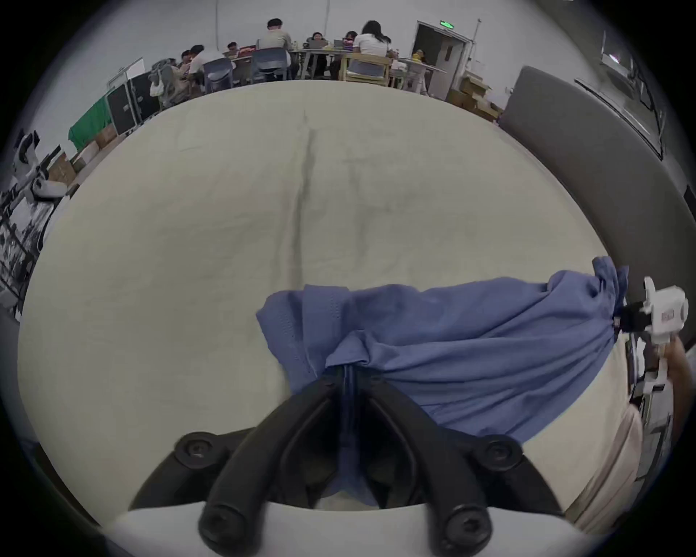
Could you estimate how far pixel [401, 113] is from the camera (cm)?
about 42.0 cm
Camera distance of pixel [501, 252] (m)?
about 0.204 m
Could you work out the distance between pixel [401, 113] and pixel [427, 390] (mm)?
about 604 mm
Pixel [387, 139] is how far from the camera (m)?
about 0.299 m
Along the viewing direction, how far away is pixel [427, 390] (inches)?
about 5.2 in
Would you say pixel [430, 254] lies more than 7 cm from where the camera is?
yep
